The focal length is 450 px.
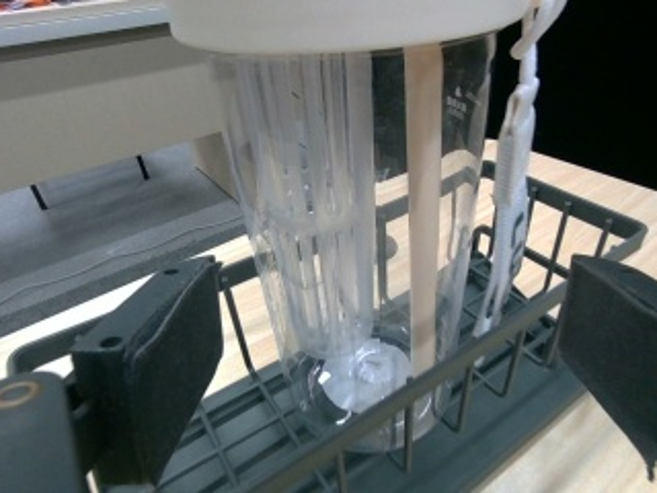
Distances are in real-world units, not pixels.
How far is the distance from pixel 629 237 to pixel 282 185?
0.154 m

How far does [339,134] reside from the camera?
0.107m

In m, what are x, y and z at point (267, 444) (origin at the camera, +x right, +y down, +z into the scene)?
(-0.027, 0.088, 0.199)

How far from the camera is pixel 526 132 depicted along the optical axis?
0.116m

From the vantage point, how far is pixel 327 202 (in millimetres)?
118

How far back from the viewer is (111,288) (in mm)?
1396

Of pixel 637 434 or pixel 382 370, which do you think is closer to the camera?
pixel 637 434

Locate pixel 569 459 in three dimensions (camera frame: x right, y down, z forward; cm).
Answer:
(12.1, 10.6, 21.4)

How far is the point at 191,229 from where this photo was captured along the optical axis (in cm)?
163.9

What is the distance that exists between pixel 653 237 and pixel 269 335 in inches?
12.77

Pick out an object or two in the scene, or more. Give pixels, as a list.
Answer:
- wire rack (495, 348)

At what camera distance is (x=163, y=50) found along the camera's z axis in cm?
128.6

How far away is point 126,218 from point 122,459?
182.3 centimetres

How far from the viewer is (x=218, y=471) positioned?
0.191 m

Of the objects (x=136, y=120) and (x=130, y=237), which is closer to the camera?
(x=136, y=120)

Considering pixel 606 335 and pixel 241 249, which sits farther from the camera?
pixel 241 249

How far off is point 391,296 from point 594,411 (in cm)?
17.8

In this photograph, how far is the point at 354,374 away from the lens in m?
0.144
